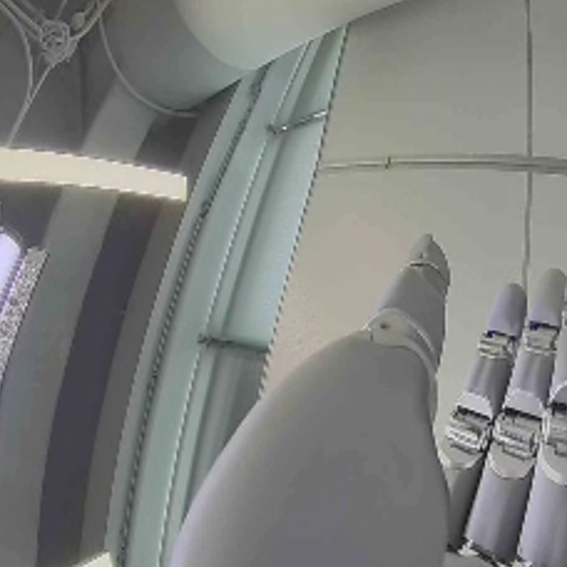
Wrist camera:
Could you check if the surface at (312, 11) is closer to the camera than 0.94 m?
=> no
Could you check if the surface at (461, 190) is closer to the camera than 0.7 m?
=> no
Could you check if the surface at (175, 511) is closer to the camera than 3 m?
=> yes
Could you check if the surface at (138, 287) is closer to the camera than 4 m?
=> yes
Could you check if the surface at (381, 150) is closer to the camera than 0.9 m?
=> no
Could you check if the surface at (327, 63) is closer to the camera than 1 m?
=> no
